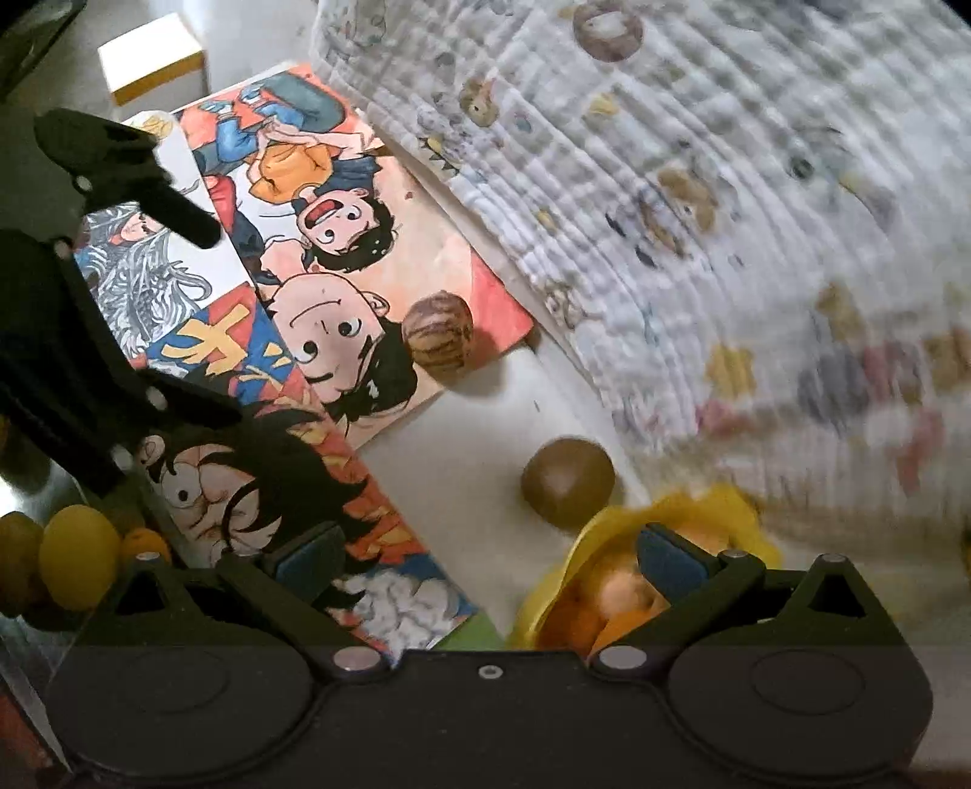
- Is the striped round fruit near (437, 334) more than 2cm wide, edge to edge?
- Yes.
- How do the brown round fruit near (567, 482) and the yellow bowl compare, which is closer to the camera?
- The yellow bowl.
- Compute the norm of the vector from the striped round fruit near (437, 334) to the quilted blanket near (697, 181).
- Roughly 17.0cm.
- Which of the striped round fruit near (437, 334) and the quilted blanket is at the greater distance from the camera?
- The striped round fruit.
